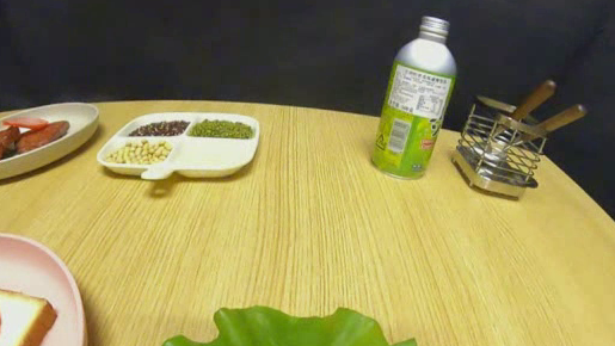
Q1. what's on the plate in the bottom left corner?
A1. a slice of bread

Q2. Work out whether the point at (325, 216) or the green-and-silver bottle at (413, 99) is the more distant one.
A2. green-and-silver bottle at (413, 99)

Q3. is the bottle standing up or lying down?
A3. It's standing upright.

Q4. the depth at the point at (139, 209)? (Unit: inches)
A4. 12.0

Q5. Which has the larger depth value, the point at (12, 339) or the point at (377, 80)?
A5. point at (377, 80)

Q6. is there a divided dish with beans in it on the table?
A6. Yes, a white divided dish holds different kinds of beans.

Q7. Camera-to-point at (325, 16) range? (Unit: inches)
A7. 24.4

